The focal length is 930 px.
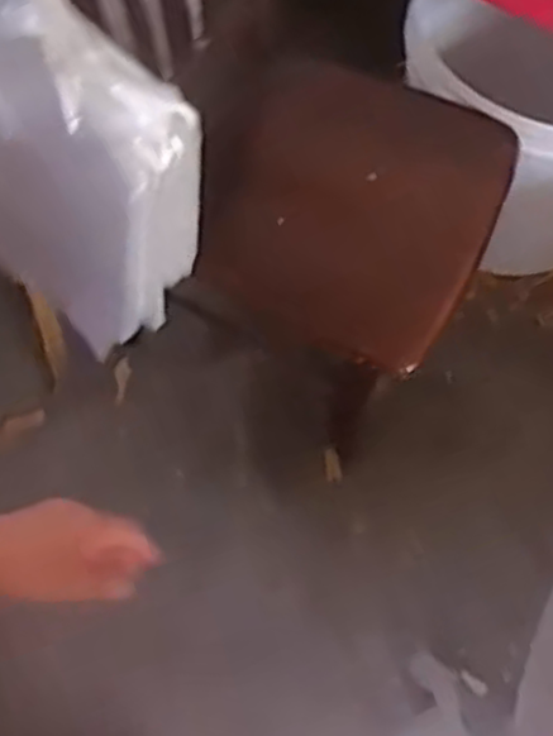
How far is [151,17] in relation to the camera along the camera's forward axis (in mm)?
1119

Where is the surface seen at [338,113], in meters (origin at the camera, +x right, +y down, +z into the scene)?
(0.086, -0.352, 1.278)

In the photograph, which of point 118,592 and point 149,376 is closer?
point 118,592

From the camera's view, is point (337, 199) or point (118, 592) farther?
point (337, 199)

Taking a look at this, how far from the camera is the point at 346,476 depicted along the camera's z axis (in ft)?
5.229

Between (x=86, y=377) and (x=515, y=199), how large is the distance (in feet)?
2.409

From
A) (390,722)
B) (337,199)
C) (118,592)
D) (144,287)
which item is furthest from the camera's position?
(390,722)

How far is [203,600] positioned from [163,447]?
0.256 m

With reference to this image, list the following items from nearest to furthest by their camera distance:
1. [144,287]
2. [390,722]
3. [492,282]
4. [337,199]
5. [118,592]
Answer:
[118,592] < [144,287] < [337,199] < [390,722] < [492,282]

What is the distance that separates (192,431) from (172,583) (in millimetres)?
250

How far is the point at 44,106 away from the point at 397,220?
21.23 inches

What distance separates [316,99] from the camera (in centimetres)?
127.7

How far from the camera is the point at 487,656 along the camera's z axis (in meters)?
1.460

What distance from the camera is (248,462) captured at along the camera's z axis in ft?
5.096

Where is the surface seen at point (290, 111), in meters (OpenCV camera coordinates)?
(0.019, -0.353, 1.272)

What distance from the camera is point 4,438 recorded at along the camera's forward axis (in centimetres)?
152.5

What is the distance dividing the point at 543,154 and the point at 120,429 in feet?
2.585

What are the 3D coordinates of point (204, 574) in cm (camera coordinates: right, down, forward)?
(-11.9, 33.8, 155.0)

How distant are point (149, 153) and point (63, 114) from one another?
9.5 centimetres

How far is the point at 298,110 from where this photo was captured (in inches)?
50.04

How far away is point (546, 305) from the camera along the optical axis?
1.646 m

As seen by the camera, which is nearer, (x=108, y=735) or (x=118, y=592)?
(x=118, y=592)

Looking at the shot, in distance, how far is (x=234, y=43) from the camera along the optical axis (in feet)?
4.084
